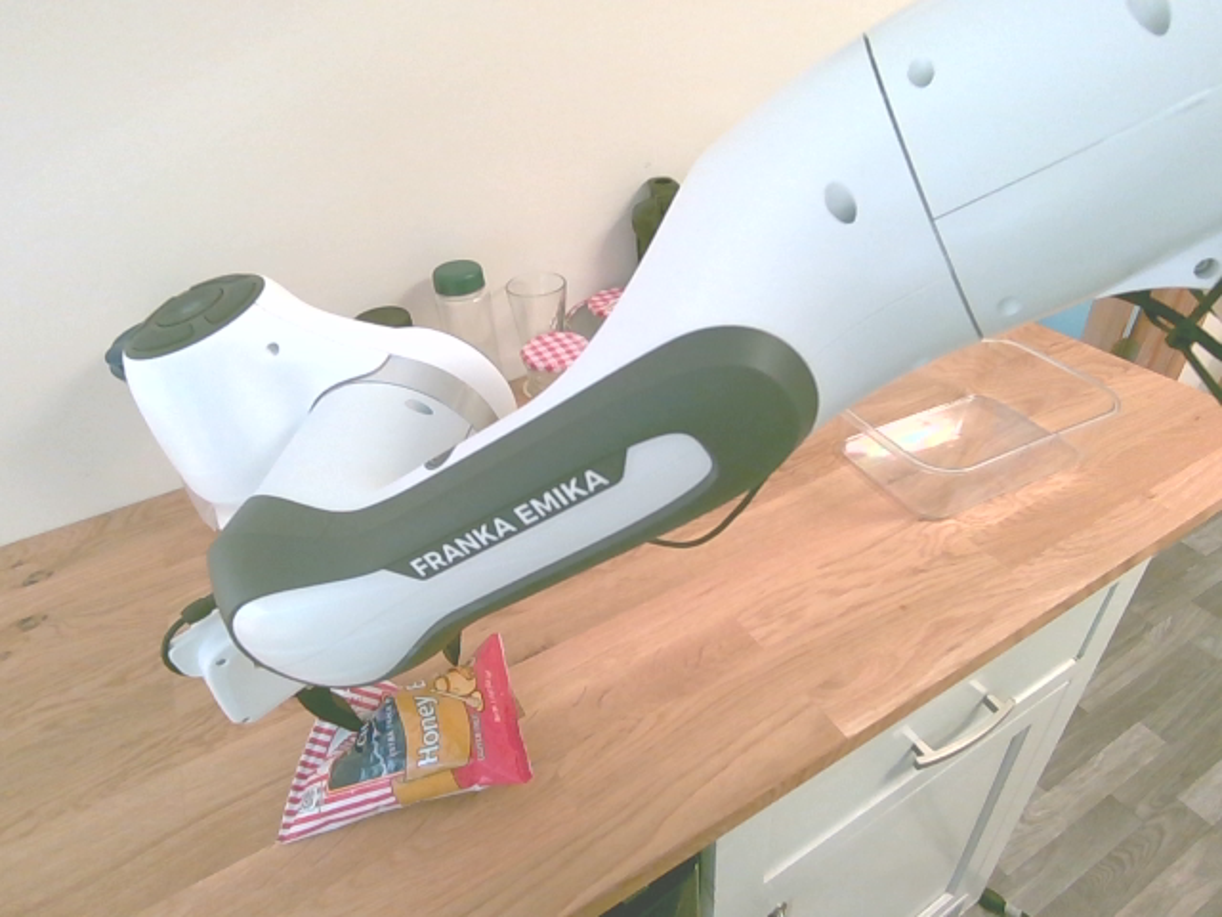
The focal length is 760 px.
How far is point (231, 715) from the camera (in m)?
0.457
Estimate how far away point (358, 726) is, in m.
0.552
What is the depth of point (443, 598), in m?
0.279
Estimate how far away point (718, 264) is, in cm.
22.6
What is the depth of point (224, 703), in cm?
44.9
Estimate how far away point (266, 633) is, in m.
0.287
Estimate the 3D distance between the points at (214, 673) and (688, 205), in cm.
37.6
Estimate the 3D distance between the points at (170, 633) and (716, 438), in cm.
35.2
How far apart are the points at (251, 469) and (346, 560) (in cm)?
12.6
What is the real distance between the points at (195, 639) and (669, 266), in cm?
35.9
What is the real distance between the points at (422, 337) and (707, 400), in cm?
19.4
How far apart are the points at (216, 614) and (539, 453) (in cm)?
29.7
